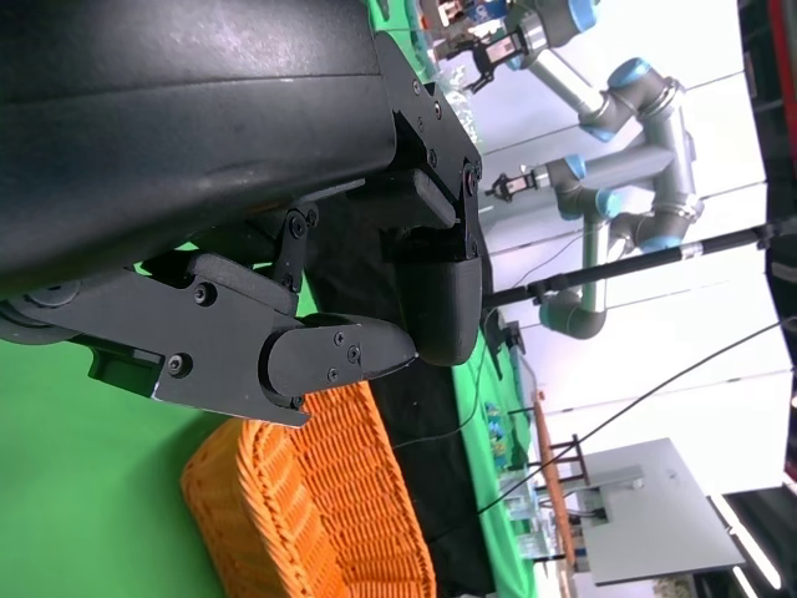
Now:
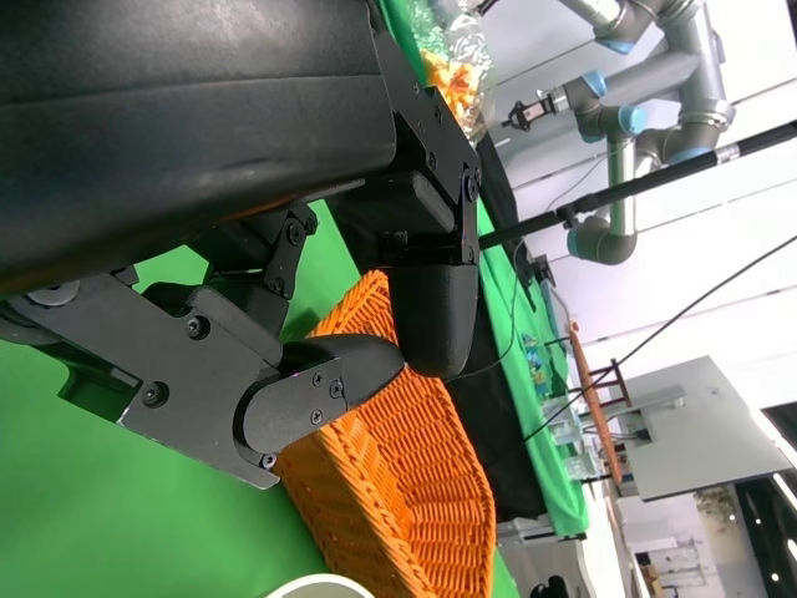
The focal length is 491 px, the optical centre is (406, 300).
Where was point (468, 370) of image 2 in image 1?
[429, 434]
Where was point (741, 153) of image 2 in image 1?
[704, 252]
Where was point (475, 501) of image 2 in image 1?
[415, 583]
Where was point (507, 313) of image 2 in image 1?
[472, 381]
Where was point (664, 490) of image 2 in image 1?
[617, 575]
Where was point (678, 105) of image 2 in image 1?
[651, 194]
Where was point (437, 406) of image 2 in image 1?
[386, 480]
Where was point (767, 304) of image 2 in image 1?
[727, 391]
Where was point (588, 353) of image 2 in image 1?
[551, 425]
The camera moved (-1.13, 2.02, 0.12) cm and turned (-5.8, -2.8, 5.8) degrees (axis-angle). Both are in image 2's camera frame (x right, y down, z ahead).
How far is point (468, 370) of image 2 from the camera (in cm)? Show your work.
Same point in image 1: (429, 434)
Lens distortion: small
With the camera's turn undone = (429, 434) rotated by (5.8, 2.8, -5.8) degrees = (463, 378)
Disparity in y = 378 − 370 = 8 px, too small to triangulate
Depth ≈ 98.0 cm
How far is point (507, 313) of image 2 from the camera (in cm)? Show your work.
Same point in image 1: (472, 381)
Lens distortion: small
With the camera's turn undone = (472, 381) rotated by (5.8, 2.8, -5.8) degrees = (501, 323)
Disparity in y = 323 − 313 = 10 px
Pixels from centre = 323 − 300 = 23 px
Depth = (focal length × move down − pixels from centre × move ahead) ÷ disparity = (491 × 2.02 − 23 × 0.12) ÷ 10 = (991.82 − 2.76) ÷ 10 = 989.06 ÷ 10 = 98.9 cm
